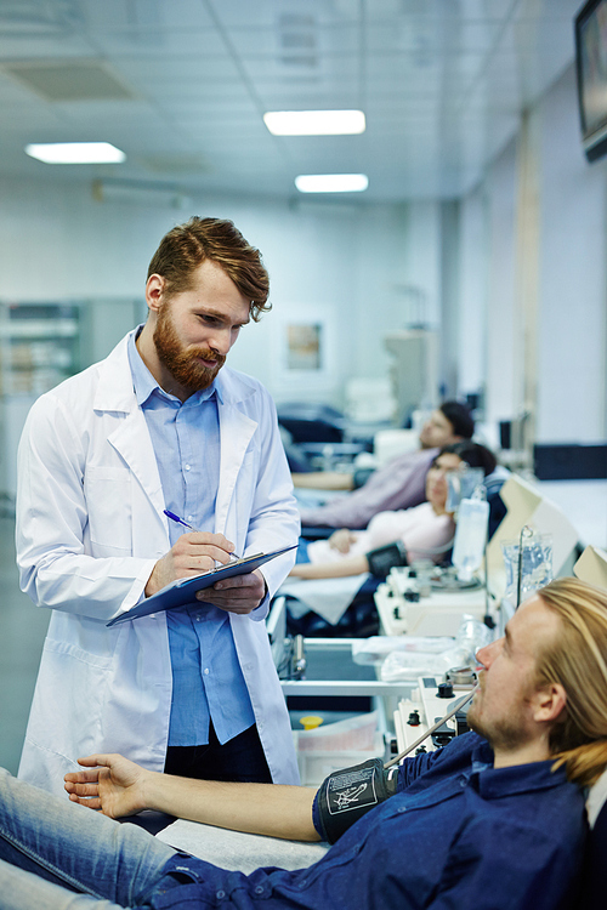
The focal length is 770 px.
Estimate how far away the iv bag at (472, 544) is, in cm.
236.5
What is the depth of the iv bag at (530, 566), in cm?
178.8
